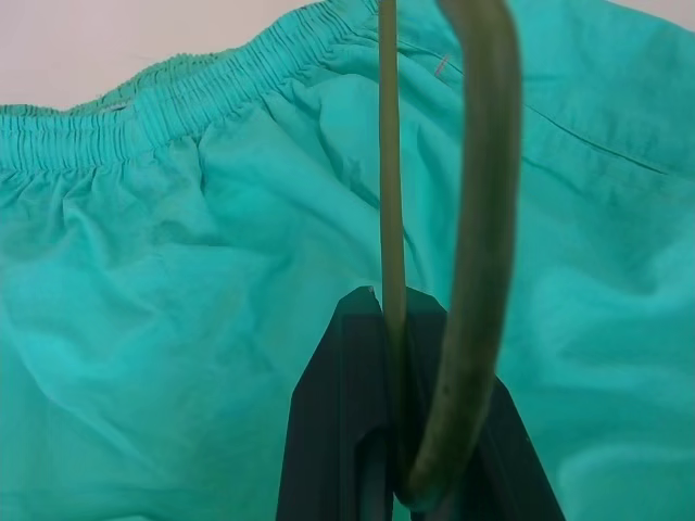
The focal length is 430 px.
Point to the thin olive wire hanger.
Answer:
[482,218]

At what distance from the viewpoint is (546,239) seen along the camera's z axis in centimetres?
15.4

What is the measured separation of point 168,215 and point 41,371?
81 mm

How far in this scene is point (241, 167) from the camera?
0.617 feet

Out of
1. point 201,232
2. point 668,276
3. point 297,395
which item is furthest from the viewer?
point 201,232

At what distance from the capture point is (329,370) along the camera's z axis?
67 mm

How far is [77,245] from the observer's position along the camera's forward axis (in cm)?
18.5

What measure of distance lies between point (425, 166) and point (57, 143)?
17.5 centimetres

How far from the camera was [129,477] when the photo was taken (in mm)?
159

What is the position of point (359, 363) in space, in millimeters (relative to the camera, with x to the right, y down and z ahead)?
(2, 15, 67)

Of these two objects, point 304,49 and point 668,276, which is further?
point 304,49

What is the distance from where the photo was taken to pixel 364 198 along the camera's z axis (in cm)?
17.1

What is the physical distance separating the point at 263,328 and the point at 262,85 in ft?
0.382

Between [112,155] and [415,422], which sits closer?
[415,422]

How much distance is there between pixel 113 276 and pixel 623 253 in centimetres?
19.6

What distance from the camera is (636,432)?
13.5 cm

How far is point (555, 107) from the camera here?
175 mm

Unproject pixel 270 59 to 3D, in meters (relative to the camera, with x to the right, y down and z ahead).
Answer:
(-0.036, -0.098, 0.203)
